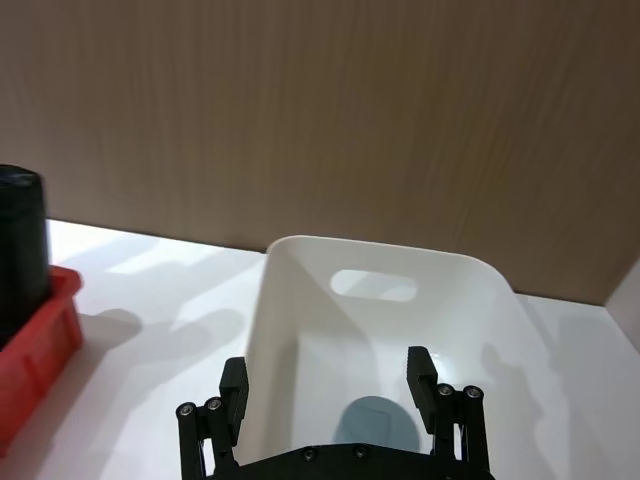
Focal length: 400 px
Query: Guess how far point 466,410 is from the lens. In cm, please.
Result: About 13cm.
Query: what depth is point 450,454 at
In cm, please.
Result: About 12cm.
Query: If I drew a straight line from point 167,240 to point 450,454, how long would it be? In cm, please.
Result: About 45cm.
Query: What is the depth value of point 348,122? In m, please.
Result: About 0.40m.
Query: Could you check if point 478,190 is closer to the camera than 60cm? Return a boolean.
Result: True
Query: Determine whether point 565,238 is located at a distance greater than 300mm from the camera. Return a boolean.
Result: True
